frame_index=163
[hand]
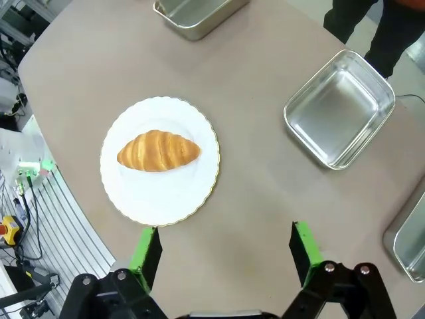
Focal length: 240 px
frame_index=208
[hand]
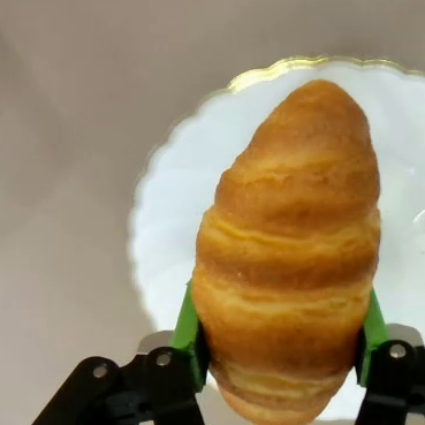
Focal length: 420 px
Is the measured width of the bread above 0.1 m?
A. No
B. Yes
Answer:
A
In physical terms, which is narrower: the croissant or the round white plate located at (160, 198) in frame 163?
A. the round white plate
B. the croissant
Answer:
B
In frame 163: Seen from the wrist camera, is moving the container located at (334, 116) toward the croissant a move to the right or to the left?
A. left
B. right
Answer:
A
